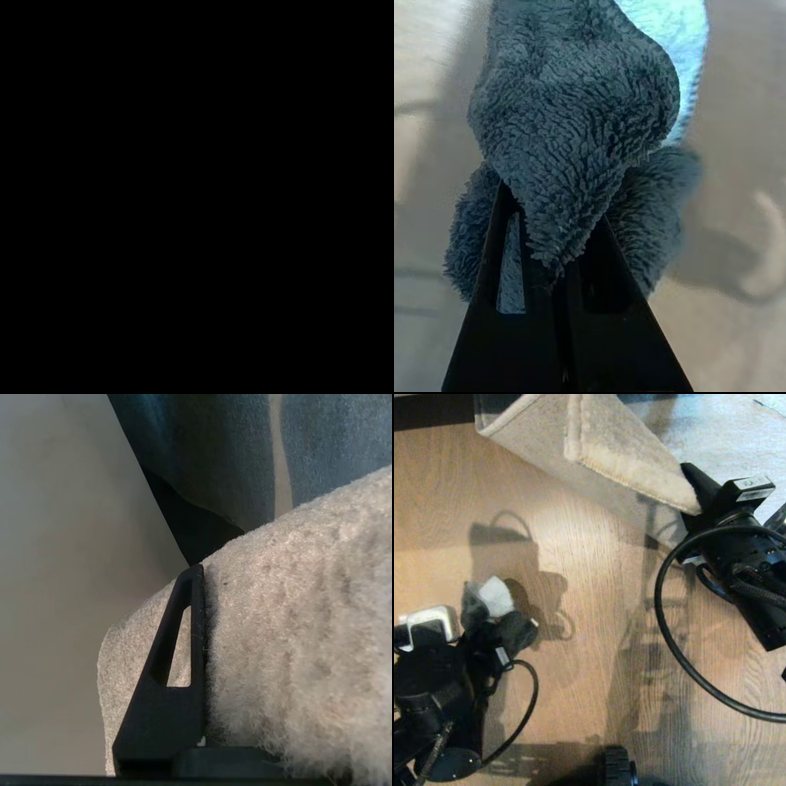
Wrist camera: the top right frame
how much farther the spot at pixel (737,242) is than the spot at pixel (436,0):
4.4 centimeters
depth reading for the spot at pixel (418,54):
23.3 centimeters
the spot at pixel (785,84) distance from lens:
23.3 centimeters
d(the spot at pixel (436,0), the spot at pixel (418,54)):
3.0 centimeters
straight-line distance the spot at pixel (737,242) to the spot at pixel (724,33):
11.1 centimeters
